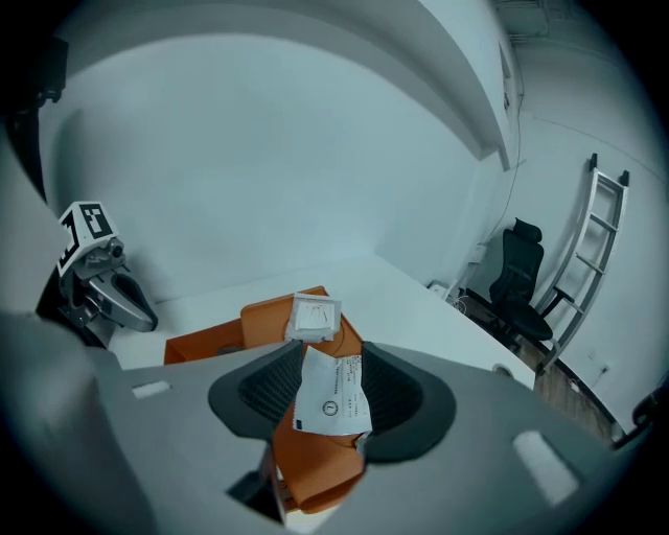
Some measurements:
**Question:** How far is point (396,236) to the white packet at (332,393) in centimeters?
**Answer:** ~61.0 centimetres

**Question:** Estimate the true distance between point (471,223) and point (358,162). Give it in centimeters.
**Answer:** ~116.6 centimetres

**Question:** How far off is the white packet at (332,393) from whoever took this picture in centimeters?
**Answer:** ~12.4 centimetres

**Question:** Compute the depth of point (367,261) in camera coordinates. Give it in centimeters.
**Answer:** ~52.5 centimetres

